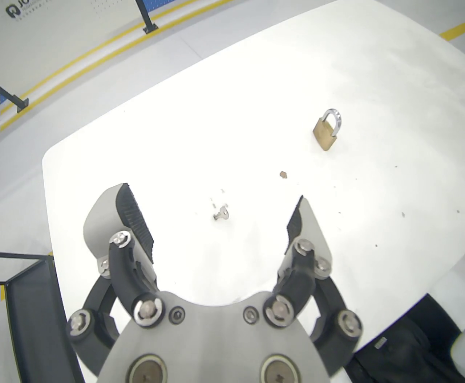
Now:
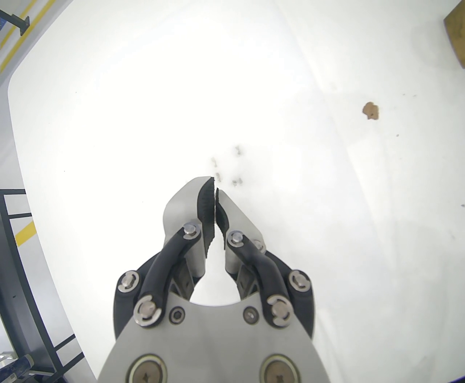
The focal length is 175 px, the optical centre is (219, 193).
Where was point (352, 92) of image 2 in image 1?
[273, 167]
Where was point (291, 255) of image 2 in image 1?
[258, 251]
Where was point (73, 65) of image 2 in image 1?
[114, 150]
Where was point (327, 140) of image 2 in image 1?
[265, 189]
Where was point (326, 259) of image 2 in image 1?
[277, 251]
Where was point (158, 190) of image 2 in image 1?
[174, 223]
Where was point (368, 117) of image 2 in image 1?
[283, 178]
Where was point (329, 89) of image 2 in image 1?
[263, 166]
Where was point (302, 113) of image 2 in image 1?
[252, 177]
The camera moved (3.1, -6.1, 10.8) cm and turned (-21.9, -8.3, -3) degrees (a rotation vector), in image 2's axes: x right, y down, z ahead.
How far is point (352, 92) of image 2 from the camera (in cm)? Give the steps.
Match in image 1: (273, 167)
Lens distortion: too large to triangulate
Depth by eye: about 12.7 cm
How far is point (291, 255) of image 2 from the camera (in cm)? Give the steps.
Match in image 1: (258, 251)
Lens distortion: small
Without the rotation = (258, 251) rotated by (21.9, 8.3, 3) degrees = (282, 186)
Disparity in y = 186 - 255 = -69 px
Pixels from centre = 186 - 193 = -7 px
Depth = (focal length * move down - pixels from centre * move ahead) / disparity = (175 * (-6.1) - (-7) * 10.8) / (-69) = (-1067.5 - (-75.6)) / (-69) = -991.9 / (-69) = 14.4 cm
